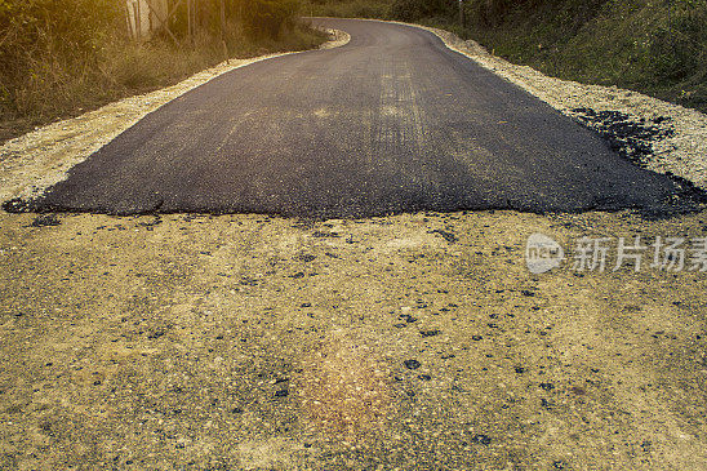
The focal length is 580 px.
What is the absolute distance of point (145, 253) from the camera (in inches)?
150

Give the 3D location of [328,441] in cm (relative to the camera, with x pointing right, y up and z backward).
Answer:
(-10, -82, -229)

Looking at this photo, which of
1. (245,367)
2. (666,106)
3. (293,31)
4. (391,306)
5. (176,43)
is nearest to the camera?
(245,367)

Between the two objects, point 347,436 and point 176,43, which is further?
point 176,43

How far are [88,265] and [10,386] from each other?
48.3 inches

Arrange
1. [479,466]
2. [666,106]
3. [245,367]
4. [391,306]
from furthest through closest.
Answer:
[666,106] → [391,306] → [245,367] → [479,466]

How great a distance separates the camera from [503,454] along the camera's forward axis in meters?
2.26

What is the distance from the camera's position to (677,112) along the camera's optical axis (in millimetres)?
7116

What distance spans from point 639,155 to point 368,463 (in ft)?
14.9

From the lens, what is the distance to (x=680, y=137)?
611cm

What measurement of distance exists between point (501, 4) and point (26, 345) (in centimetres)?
2402

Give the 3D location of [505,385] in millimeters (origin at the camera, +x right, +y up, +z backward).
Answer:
(662, -664, -2647)

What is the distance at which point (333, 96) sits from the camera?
8.48 metres

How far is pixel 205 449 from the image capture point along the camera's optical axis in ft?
7.27

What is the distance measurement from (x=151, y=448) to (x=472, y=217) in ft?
9.55

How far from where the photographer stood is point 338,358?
2794 mm

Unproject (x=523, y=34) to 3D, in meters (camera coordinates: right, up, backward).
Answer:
(5.25, 6.30, -19.21)

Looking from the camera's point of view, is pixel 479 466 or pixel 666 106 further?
pixel 666 106

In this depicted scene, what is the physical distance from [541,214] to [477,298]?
4.46 ft

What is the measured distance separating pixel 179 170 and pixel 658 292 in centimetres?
383

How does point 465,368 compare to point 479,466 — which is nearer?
point 479,466

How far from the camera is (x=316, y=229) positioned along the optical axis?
422cm

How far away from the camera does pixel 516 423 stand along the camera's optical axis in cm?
242
